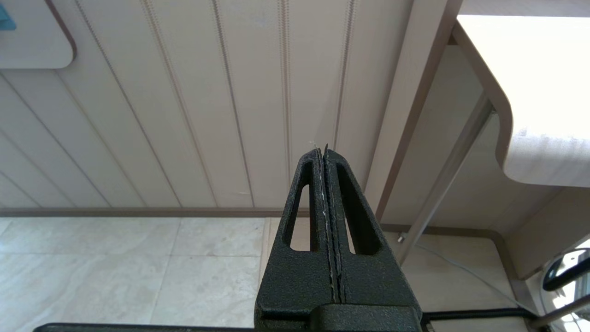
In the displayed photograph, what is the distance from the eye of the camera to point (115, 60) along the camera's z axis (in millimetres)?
609

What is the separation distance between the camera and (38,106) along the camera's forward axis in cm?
69.5

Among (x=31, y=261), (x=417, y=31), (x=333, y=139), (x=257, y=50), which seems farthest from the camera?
(x=31, y=261)

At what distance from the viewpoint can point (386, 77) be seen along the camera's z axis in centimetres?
63.0

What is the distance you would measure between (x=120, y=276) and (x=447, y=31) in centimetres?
100.6

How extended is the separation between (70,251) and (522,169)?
1164 mm

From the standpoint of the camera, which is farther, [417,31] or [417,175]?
[417,175]

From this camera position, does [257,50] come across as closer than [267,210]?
Yes

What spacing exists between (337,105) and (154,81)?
400mm

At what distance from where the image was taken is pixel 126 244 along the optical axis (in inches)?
37.55

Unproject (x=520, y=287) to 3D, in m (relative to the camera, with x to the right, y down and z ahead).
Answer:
(0.651, 0.336, 0.873)

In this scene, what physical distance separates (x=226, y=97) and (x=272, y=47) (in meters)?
0.159

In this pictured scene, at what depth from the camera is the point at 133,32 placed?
0.568m

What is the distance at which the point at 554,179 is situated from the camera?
0.903 feet

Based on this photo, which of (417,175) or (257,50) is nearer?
(257,50)

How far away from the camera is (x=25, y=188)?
0.928 meters

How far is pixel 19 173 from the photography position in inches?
34.46

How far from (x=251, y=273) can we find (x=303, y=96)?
1.777ft

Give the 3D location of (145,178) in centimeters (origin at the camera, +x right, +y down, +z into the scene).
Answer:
(-44.0, 2.3, 88.8)

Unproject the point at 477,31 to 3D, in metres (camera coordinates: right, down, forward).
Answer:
(0.208, -0.159, 0.345)

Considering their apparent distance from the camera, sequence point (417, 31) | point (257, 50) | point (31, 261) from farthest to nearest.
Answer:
point (31, 261)
point (257, 50)
point (417, 31)

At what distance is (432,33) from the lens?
398 millimetres

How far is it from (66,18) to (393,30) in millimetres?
598
